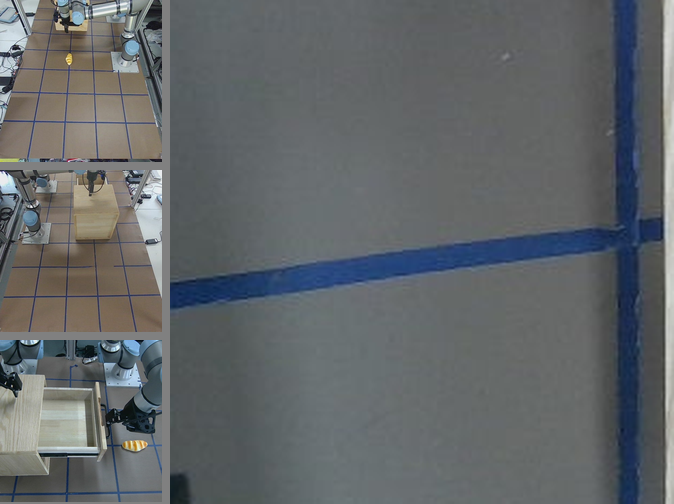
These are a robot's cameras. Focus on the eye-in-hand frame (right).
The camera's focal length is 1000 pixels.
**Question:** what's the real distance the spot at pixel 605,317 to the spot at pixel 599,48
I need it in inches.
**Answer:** ~4.5 inches

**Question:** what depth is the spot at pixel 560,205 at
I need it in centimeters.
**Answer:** ~41.5 centimeters

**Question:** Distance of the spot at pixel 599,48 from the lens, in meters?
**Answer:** ~0.406 meters

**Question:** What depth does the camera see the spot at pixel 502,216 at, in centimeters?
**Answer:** ~40.8 centimeters

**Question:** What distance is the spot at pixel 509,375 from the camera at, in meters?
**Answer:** ~0.422 meters

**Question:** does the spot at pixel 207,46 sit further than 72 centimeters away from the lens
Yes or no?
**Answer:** no

